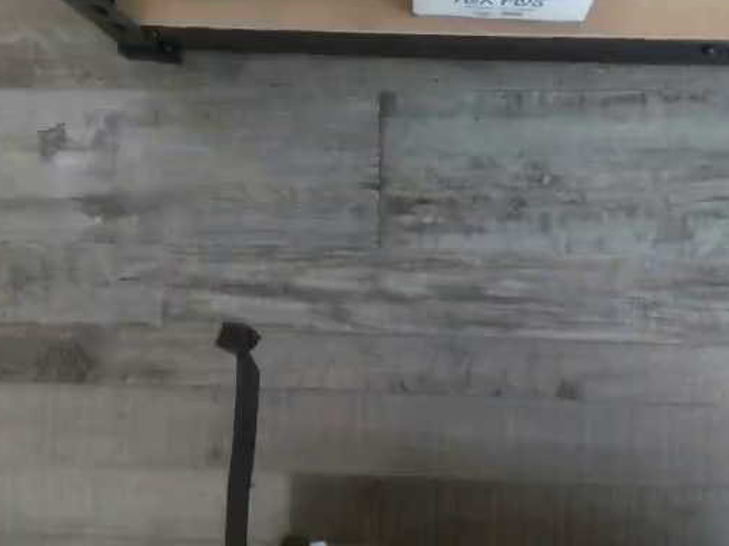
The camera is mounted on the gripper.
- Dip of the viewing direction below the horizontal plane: 85°
